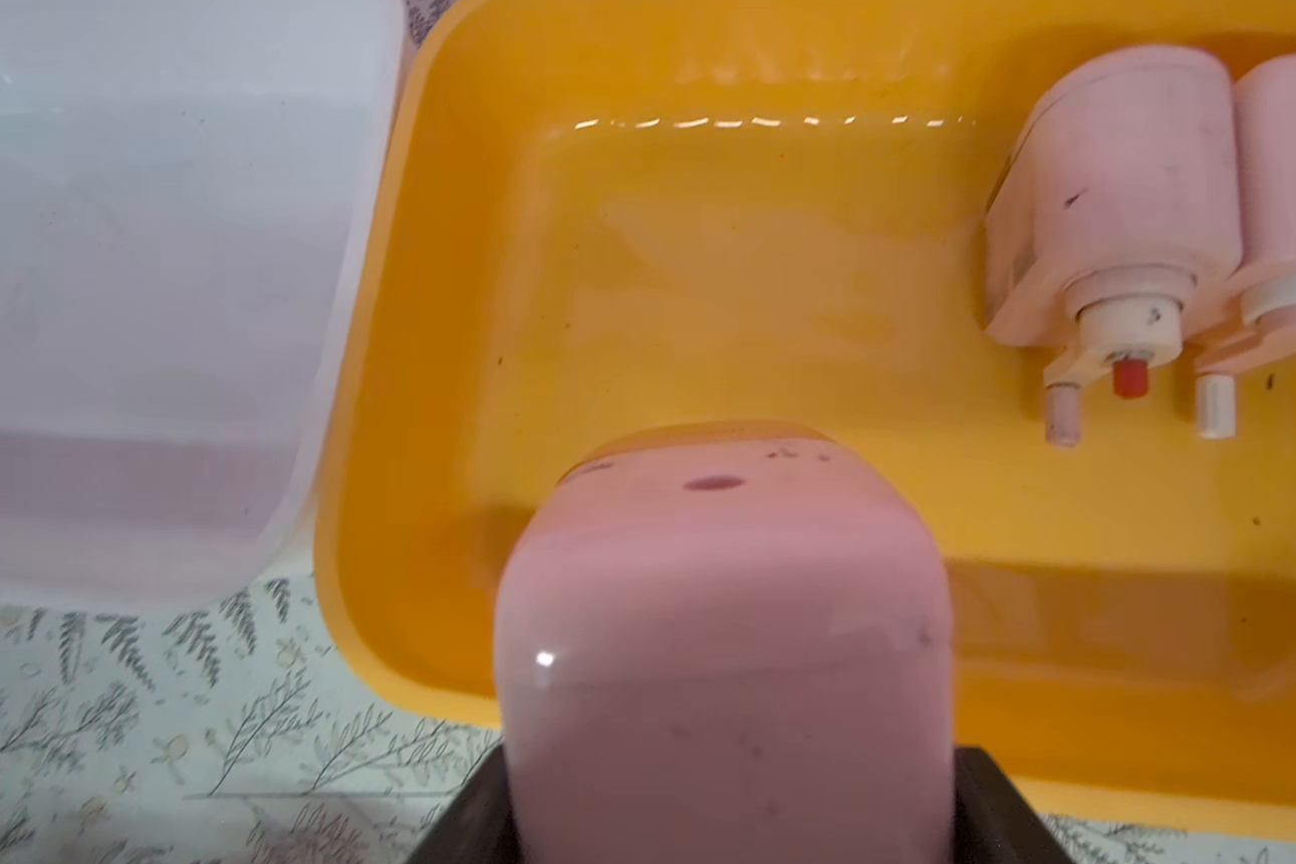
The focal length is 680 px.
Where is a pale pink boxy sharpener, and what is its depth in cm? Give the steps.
Location: (722, 642)
Edge pixels: (504, 726), (951, 723)
Span in the image = sqrt((951 - 504)^2 + (726 - 723)^2) = 447 px
Real span ≈ 4.9 cm
Distance from the camera = focal length * real span / span in the image = 680 * 4.9 / 447 = 7.5 cm
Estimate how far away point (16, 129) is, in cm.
36.6
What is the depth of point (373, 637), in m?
0.211
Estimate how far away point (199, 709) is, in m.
0.284
